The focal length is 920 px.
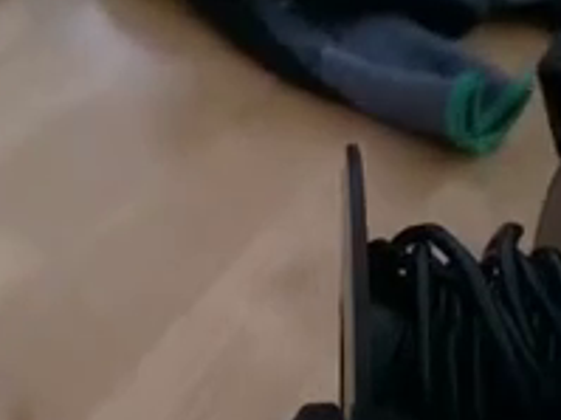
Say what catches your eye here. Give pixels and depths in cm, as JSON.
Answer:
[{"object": "spool", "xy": [500, 381], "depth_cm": 11.2}]

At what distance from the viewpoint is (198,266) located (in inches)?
11.48

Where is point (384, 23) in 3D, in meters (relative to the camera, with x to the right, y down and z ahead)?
(0.047, -0.083, 0.419)

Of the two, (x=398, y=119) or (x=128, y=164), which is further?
(x=398, y=119)

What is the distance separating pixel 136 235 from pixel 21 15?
14.2 cm

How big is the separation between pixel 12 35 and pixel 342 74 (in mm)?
135

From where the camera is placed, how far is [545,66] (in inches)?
10.33

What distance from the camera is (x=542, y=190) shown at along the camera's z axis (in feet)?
1.279

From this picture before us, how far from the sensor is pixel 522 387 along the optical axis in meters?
0.110

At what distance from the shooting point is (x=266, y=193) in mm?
335

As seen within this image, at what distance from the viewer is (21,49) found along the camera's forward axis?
36.7 centimetres

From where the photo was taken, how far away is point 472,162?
0.391 m

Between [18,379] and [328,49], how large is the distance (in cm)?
21.4

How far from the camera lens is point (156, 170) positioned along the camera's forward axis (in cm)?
32.7

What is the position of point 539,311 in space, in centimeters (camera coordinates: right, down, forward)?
(3.3, 1.3, 11.7)

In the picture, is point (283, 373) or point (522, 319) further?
point (283, 373)

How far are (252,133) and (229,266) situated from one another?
0.083 metres

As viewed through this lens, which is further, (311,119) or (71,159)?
(311,119)
